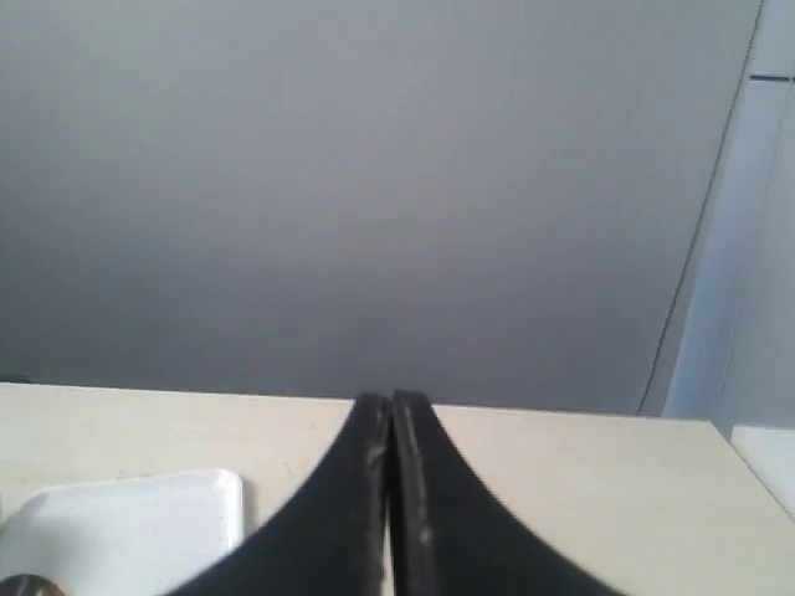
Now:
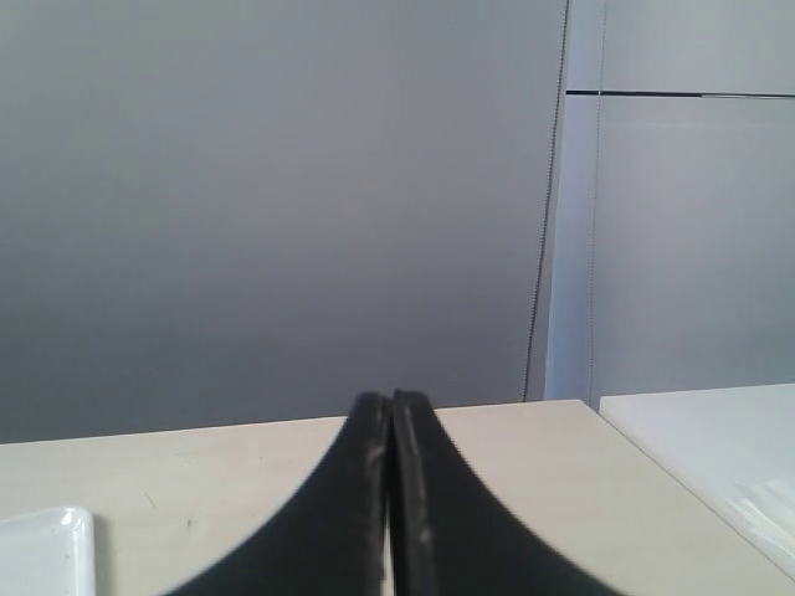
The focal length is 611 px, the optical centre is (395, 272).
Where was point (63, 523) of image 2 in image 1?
[218, 484]
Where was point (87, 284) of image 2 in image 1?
[240, 240]
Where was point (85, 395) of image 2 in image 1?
[233, 335]
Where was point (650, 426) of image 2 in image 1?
[783, 470]
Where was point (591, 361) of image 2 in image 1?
[728, 367]
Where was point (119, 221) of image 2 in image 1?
[272, 185]
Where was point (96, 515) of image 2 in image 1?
[245, 480]
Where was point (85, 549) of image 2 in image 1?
[236, 513]
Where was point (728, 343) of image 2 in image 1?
out of view
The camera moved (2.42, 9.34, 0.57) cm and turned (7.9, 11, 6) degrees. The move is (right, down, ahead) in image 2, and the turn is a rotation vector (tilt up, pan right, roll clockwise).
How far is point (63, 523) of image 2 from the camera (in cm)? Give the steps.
Match in image 1: (218, 484)
Lens distortion: small
With the camera's turn undone = (218, 484) rotated by (-7.9, -11, -6) degrees = (97, 633)
Parallax in y = 633 - 523 = 110 px
Pixels from centre = 633 - 272 = 361 px
Depth = (focal length * move down - pixels from centre * move ahead) / parallax = (611 * 9.34 - 361 * 0.57) / 110 = (5706.74 - 205.77) / 110 = 5500.97 / 110 = 50.0 cm
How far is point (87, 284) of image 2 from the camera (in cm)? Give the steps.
Match in image 1: (240, 240)
Lens distortion: small
With the camera's turn undone = (240, 240) rotated by (-7.9, -11, -6) degrees = (108, 349)
Parallax in y = 349 - 284 = 65 px
Pixels from centre = 349 - 272 = 77 px
Depth = (focal length * move down - pixels from centre * move ahead) / parallax = (611 * 9.34 - 77 * 0.57) / 65 = (5706.74 - 43.89) / 65 = 5662.85 / 65 = 87.1 cm
